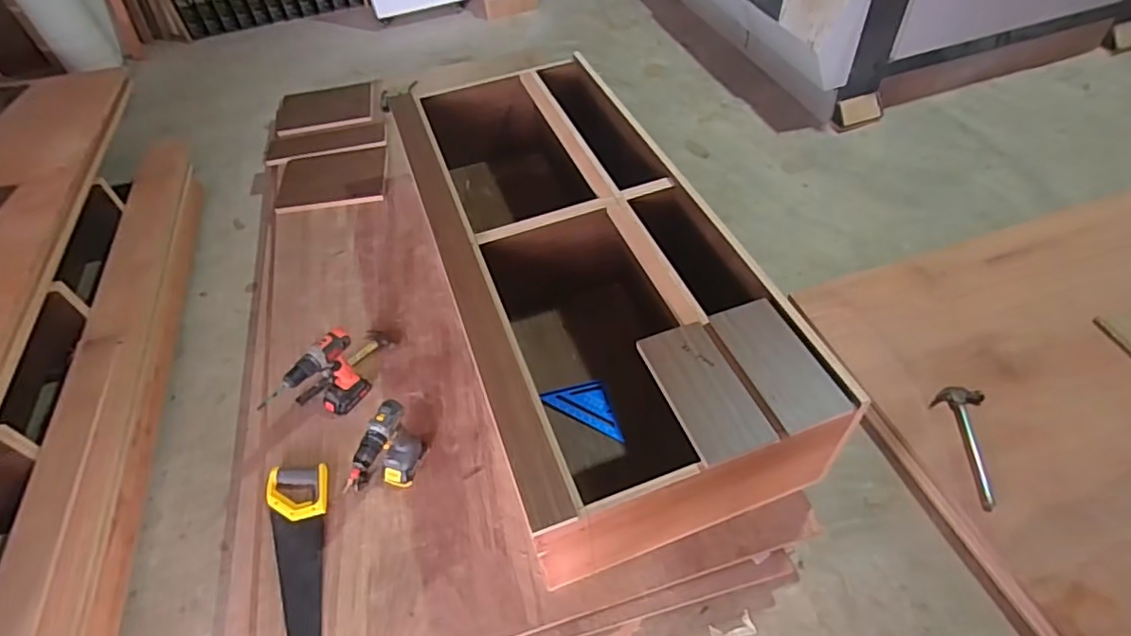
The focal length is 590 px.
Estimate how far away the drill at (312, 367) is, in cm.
151.9
